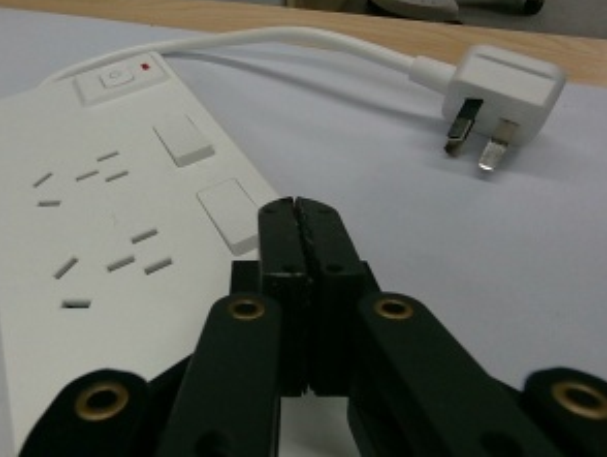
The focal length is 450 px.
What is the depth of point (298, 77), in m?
0.23
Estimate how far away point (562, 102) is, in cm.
19.8
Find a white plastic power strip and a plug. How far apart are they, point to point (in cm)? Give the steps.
White plastic power strip: pixel (126, 191), depth ~ 14.6 cm
Plug: pixel (500, 89), depth ~ 15.7 cm
Difference in the image plane ~ 13.3 cm
Depth difference = 15.7 - 14.6 = 1.1 cm
Distance = sqrt(difference in the image plane**2 + depth difference**2) = sqrt(13.3**2 + 1.1**2) = 13.3 cm
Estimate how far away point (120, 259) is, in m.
0.13
